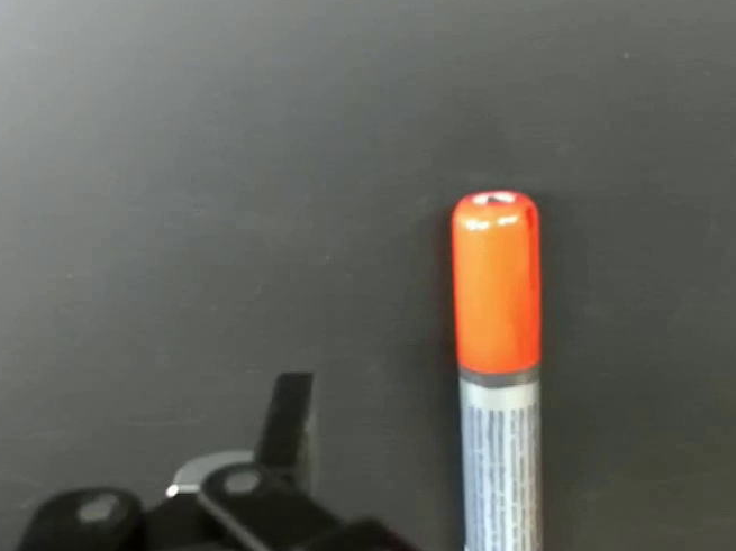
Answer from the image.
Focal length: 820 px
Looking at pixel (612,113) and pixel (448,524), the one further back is pixel (448,524).
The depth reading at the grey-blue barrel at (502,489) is 19.5 cm.
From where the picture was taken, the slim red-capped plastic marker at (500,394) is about 18.7 cm away.
